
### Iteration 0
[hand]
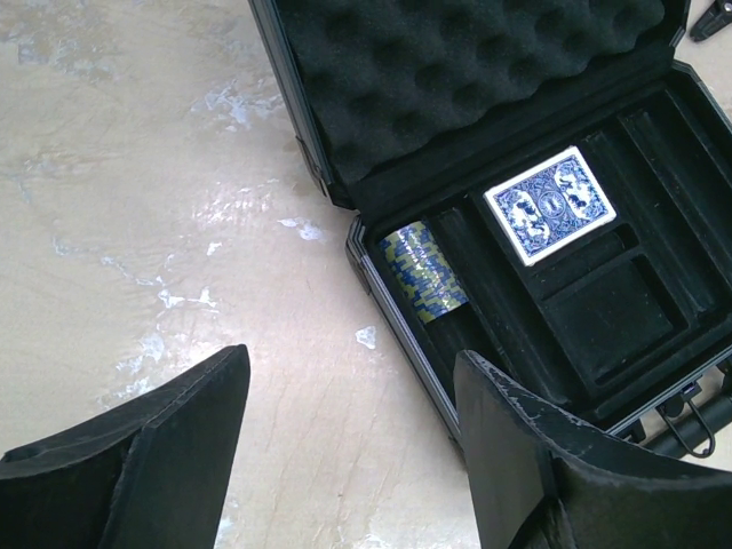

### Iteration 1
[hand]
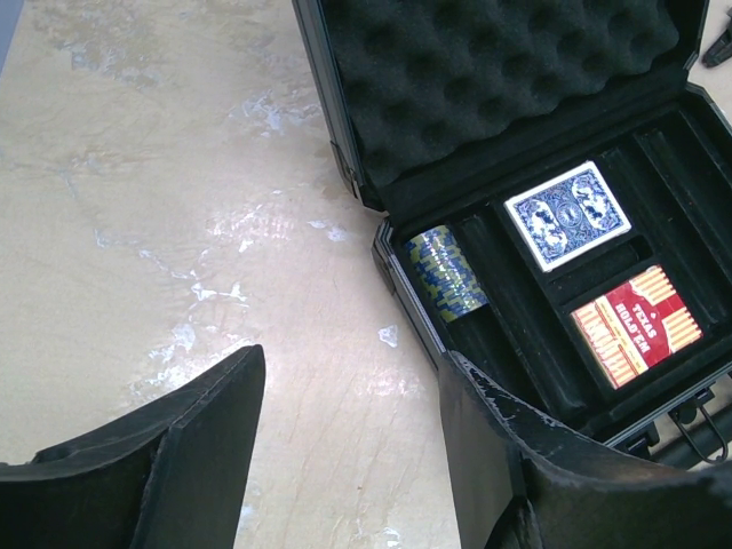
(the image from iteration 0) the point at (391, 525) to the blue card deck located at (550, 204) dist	26.7cm.
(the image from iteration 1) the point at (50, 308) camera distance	36.7cm.
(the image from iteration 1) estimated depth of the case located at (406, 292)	35.0cm.
